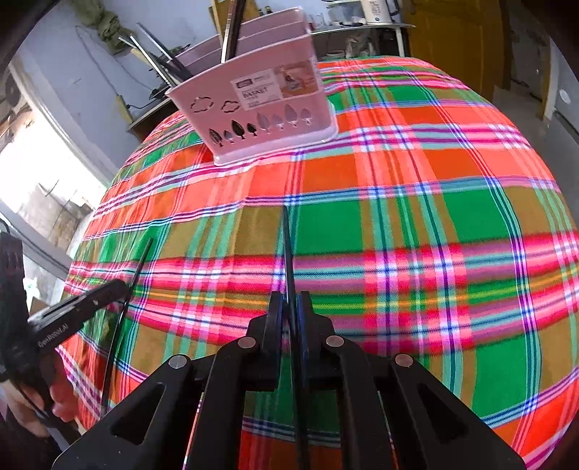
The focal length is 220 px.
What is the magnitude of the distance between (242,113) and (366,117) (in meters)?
0.130

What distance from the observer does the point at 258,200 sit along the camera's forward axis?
18.5 centimetres

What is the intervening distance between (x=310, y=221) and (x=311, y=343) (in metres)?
0.096

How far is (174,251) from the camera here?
190mm

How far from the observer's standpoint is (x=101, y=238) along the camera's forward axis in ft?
0.890

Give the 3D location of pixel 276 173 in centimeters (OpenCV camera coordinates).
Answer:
(-1.0, -6.3, 19.7)

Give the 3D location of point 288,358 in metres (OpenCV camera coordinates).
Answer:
(0.000, 0.064, 0.111)

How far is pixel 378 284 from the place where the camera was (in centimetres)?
12.0

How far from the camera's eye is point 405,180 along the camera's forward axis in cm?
14.8

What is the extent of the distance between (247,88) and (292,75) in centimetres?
4.2

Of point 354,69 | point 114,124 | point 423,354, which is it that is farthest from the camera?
point 114,124

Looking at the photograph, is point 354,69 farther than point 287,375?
Yes

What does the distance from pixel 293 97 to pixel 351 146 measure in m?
0.069

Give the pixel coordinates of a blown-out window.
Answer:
(32,174)

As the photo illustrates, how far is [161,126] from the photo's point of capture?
0.502m

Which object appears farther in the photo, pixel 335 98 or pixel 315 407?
pixel 335 98

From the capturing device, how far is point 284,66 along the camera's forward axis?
13.9 cm

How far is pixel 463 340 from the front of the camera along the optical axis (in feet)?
0.277
